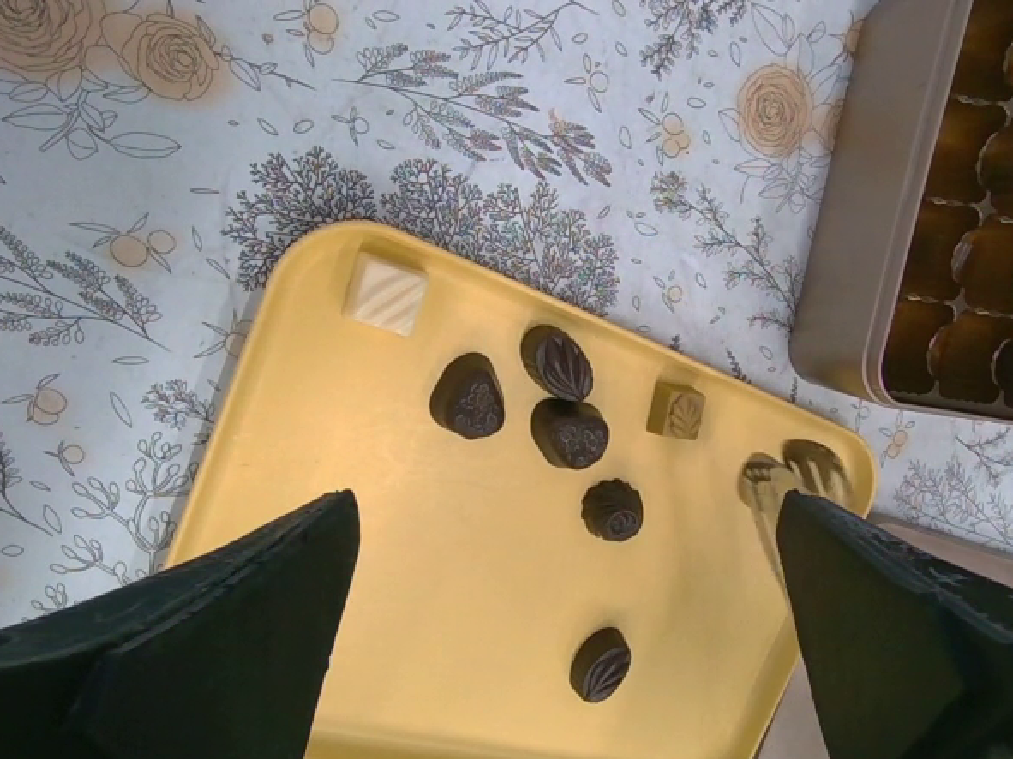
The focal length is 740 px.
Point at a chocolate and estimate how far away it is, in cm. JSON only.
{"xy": [465, 403], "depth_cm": 29.4}
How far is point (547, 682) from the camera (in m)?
0.356
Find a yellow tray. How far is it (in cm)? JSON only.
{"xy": [491, 583], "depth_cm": 33.3}
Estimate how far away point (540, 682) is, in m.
0.355
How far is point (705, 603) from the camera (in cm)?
37.8
